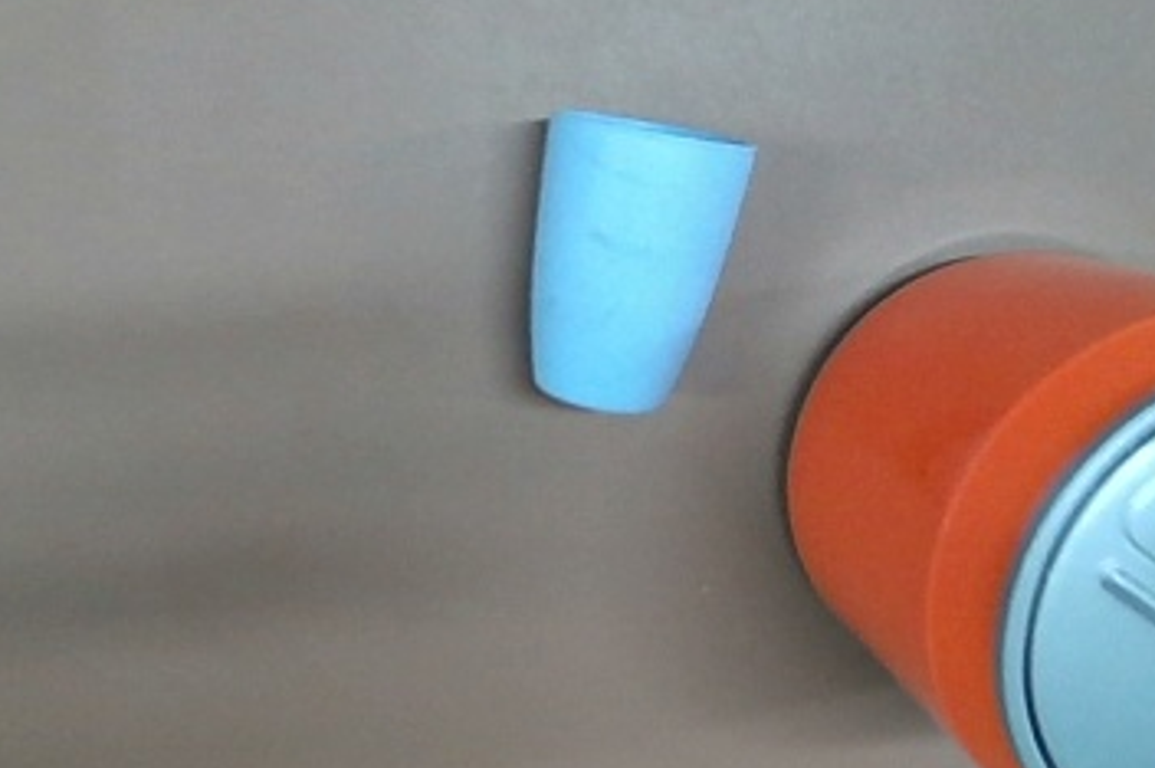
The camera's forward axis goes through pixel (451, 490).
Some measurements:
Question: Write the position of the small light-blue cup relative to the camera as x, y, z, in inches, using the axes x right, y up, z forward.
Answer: [2.6, 4.1, 17.7]

